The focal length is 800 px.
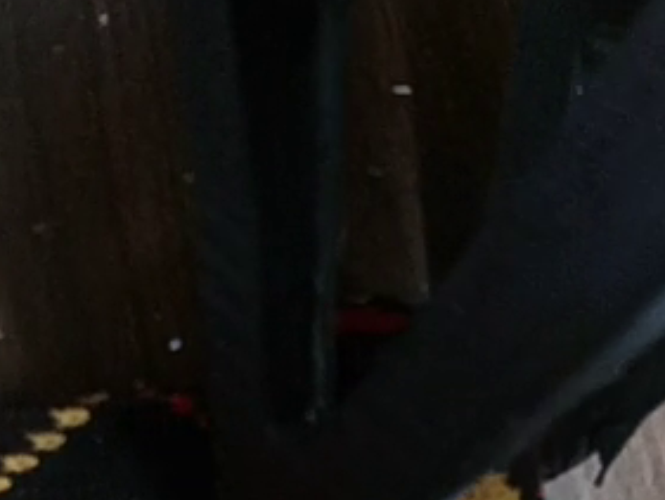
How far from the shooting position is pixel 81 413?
76mm

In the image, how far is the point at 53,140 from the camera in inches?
3.66

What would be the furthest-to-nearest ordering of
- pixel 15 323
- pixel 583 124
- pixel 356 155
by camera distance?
1. pixel 356 155
2. pixel 15 323
3. pixel 583 124

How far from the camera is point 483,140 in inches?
4.72

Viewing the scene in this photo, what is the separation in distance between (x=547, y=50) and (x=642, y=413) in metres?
0.05

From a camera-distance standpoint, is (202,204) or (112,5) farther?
(112,5)

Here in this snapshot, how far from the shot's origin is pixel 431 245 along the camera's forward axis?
0.11 m

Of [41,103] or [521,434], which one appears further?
[41,103]

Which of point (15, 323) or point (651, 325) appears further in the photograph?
point (15, 323)

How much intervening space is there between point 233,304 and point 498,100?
0.07 meters

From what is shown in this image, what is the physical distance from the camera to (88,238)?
9.3 cm

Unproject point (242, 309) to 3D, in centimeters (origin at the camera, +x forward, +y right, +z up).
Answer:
(6.6, -0.7, -0.5)

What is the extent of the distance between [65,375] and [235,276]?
35 millimetres

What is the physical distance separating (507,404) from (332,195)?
0.03m

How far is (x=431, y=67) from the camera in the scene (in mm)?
118

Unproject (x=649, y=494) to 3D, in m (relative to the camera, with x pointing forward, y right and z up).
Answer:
(0.124, 0.054, -0.041)

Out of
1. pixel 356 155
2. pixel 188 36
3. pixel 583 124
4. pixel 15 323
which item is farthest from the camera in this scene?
pixel 356 155

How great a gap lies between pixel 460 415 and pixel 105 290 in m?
0.06

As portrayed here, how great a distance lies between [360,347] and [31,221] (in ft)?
0.14

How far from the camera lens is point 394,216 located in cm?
11.1

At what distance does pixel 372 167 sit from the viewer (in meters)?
0.11

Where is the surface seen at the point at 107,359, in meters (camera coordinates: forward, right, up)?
(0.091, -0.027, -0.012)

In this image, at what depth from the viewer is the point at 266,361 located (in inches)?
2.59
